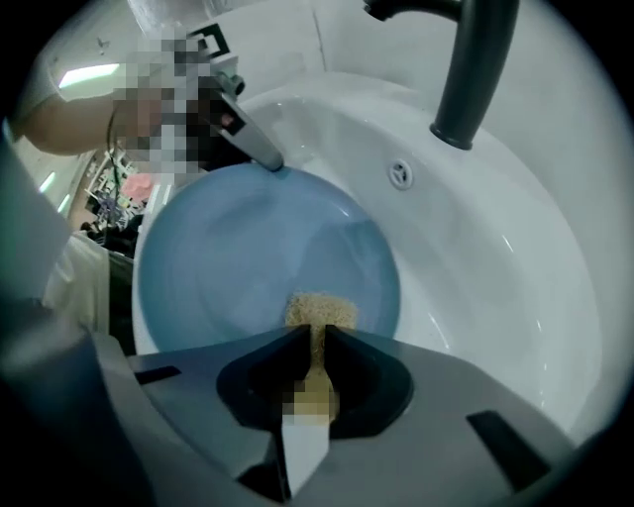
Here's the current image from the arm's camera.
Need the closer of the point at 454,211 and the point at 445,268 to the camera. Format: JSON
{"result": "point at 454,211"}

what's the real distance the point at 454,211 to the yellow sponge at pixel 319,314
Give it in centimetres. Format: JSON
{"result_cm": 13.6}

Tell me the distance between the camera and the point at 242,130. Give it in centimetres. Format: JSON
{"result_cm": 11.1}

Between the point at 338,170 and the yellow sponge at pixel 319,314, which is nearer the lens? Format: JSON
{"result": "yellow sponge at pixel 319,314"}

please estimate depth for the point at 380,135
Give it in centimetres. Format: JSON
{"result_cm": 12.3}

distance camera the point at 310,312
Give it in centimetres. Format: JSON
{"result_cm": 12.1}

